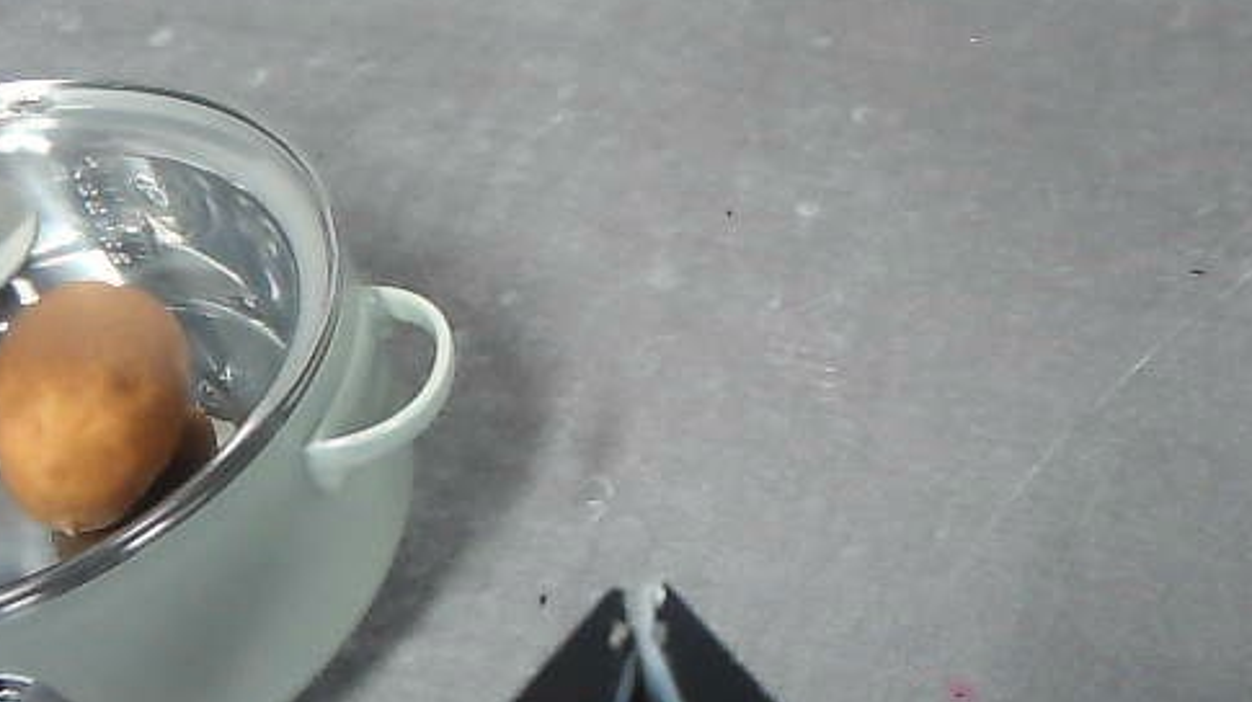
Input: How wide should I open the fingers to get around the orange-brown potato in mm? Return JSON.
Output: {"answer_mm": 80}
